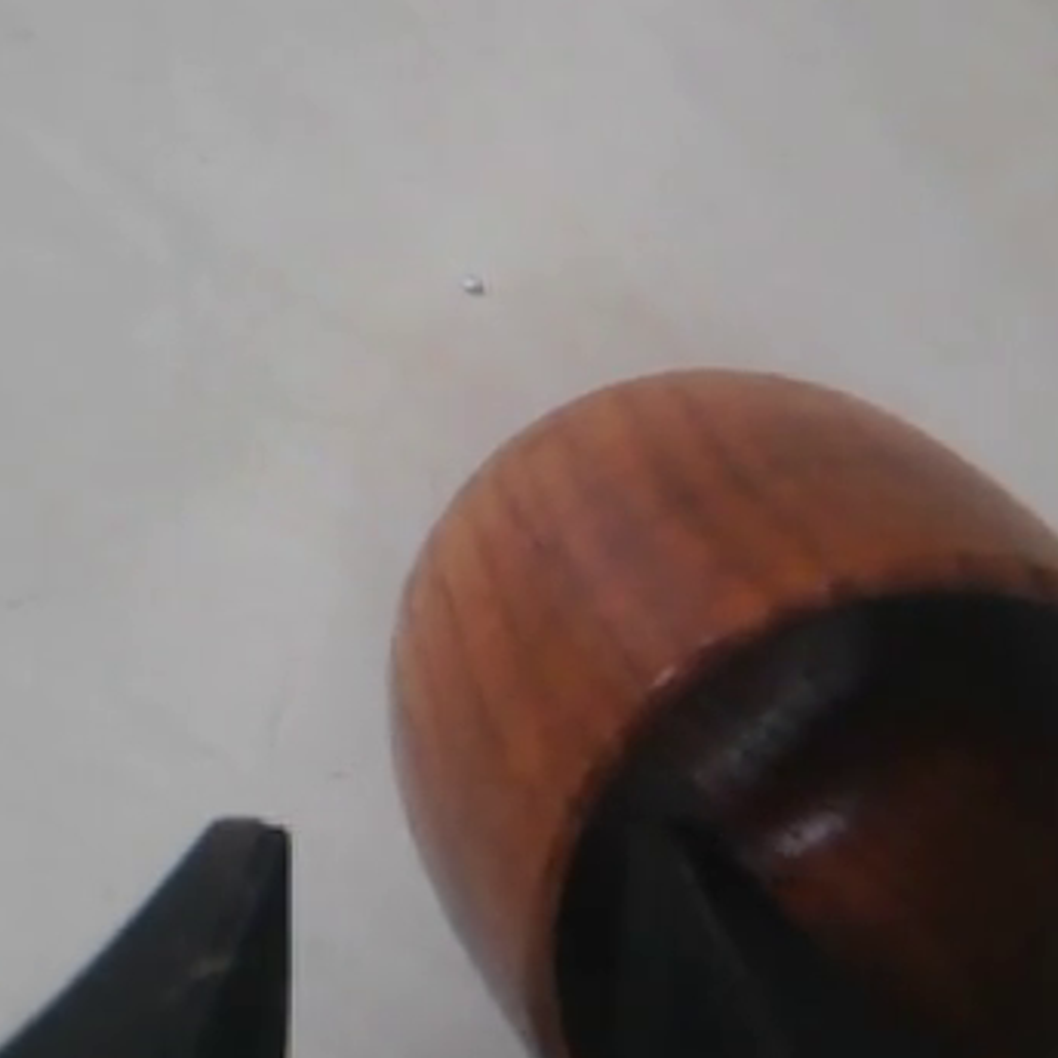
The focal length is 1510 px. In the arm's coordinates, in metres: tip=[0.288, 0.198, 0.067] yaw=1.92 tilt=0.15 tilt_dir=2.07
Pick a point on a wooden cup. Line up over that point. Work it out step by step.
Wooden cup: at (724, 558)
Where the gripper would land: (433, 806)
Gap right in the picture ≈ 0.024 m
Gap up in the picture ≈ 0.024 m
Picture right, in the arm's axes = (cos(yaw), sin(yaw)) = (cos(1.92), sin(1.92)) = (-0.342, 0.940)
Picture up, in the arm's axes = (-sin(yaw), cos(yaw)) = (-0.940, -0.342)
Move = gap right × picture right + gap up × picture up = 0.024 × (-0.342, 0.940) + 0.024 × (-0.940, -0.342) = (-0.031, 0.014) m
New position = tip + move = (0.288, 0.198) + (-0.031, 0.014) = (0.257, 0.212) m
Distance to move = √((-0.031)² + 0.014²) = 0.034 m
Lined up before the move (within 0.02 m)? 0.034 ≥ 0.02, so no
